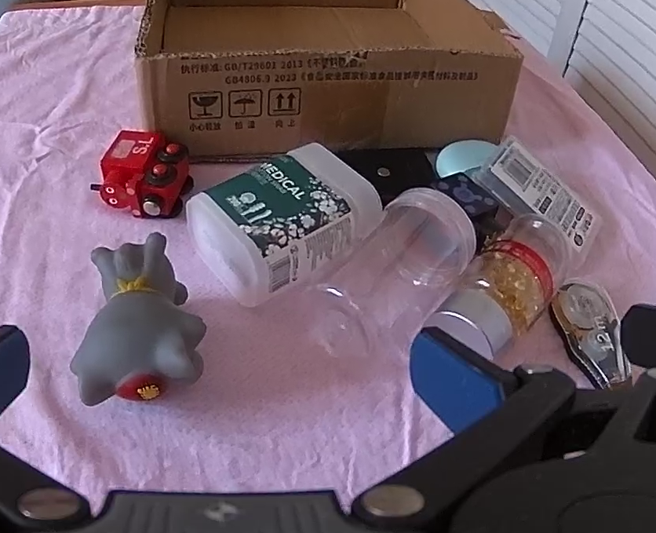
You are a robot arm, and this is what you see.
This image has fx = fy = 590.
Comparing the grey elephant toy at (137, 326) with the red toy truck at (147, 174), the nearer to the camera is the grey elephant toy.
Looking through the camera, the point at (599, 12) is about 68.5cm away.
The camera depth at the point at (220, 85) is 32.7cm.
The depth of the point at (418, 43) is 49.8cm.
The distance of the open cardboard box at (329, 90) from the red toy truck at (147, 174) is about 12.2cm.
The 3D distance between the white medical bottle at (282, 220) and the grey elephant toy at (137, 326) comes to 9.0cm.
Of the open cardboard box at (329, 90) and the point at (295, 486), the lower depth value goes to the point at (295, 486).
Measured from the camera, the closer of the point at (462, 176) and the white medical bottle at (282, 220) is the white medical bottle at (282, 220).
